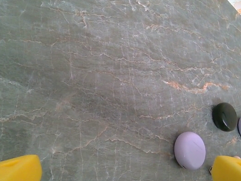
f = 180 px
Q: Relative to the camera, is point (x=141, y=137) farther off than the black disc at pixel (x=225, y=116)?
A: no
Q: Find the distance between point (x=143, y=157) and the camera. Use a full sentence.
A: Looking through the camera, point (x=143, y=157) is about 0.210 meters away.
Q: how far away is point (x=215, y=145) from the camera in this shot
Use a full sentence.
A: Looking through the camera, point (x=215, y=145) is about 0.285 meters away.
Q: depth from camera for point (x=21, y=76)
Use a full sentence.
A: The picture puts point (x=21, y=76) at a depth of 0.165 meters.
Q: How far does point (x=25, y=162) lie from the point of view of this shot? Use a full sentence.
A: Looking through the camera, point (x=25, y=162) is about 0.079 meters away.
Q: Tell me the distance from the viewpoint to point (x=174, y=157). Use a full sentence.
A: From where the picture was taken, point (x=174, y=157) is about 0.235 meters away.
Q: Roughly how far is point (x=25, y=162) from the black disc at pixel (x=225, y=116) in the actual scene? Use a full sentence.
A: The segment joining point (x=25, y=162) and the black disc at pixel (x=225, y=116) has a length of 0.296 meters.
